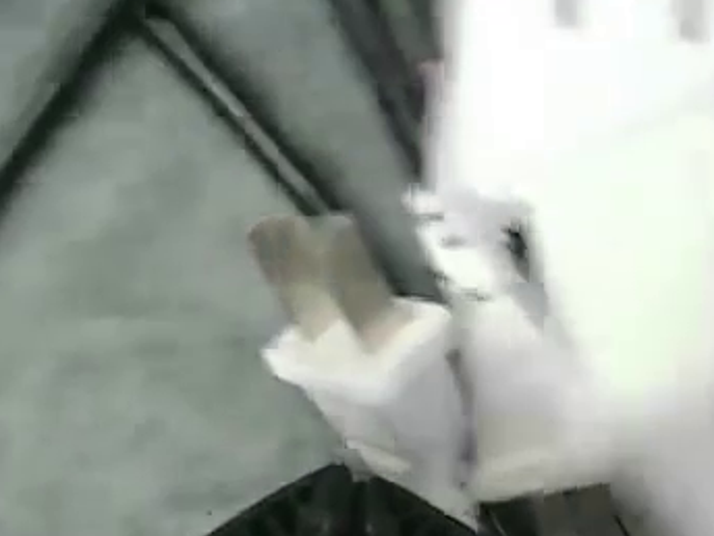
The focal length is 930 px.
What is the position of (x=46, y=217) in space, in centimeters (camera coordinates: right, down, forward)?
(-3.8, -0.6, 12.1)

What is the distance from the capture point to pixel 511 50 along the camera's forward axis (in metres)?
0.10

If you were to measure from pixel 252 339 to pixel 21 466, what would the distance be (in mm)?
36

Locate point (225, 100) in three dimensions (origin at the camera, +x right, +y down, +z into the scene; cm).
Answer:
(-1.6, -2.0, 11.7)

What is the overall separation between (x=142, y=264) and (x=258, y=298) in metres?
0.01

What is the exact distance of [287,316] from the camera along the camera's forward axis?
12.1cm

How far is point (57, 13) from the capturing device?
0.383 feet

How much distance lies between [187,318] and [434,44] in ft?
0.15

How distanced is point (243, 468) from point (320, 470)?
0.01m

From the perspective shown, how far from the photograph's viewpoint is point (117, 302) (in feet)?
0.40

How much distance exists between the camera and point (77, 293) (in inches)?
4.82

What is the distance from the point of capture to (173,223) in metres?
0.12

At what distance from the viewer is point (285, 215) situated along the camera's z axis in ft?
0.39

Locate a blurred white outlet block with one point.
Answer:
(638,102)

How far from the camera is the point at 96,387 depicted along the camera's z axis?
0.409 ft
